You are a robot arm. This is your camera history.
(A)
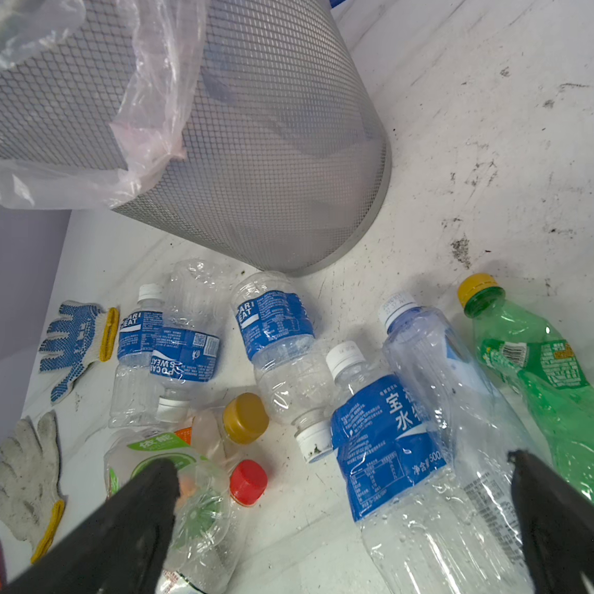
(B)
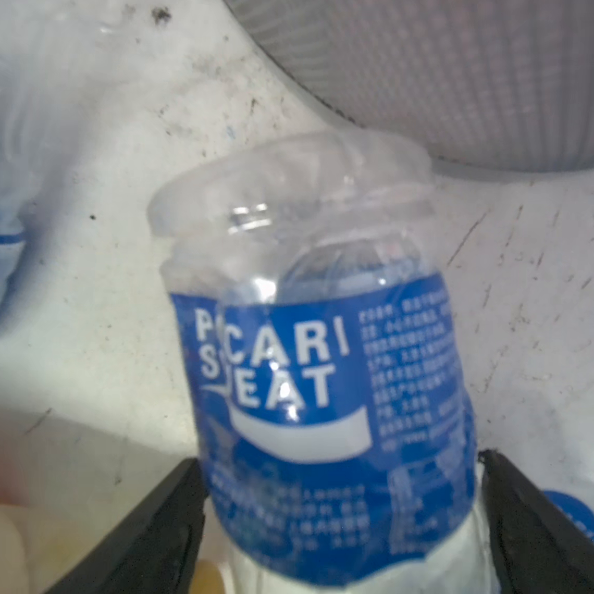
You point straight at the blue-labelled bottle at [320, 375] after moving 0.1in left and 2.0in up.
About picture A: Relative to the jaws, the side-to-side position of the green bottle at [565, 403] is 4.8in right.
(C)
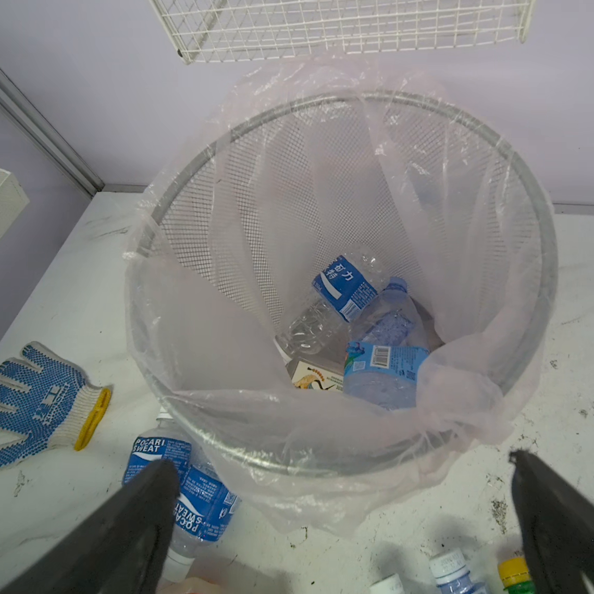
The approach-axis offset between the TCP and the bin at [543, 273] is 4.1in.
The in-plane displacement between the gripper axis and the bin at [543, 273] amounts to 4.4in right and 0.1in up.
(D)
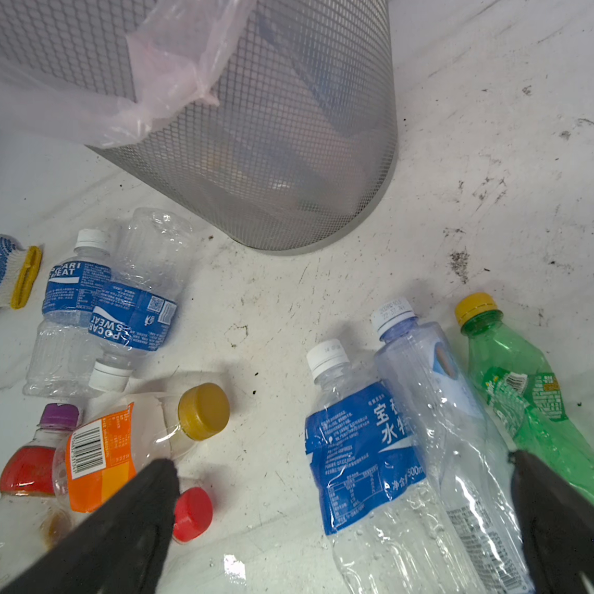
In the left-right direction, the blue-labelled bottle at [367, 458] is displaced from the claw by 0.8in right.
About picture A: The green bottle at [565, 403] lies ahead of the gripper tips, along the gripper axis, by 3.0in.
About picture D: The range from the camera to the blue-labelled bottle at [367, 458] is 9.2in.
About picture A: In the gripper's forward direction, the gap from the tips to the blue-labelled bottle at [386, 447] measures 4.2in.
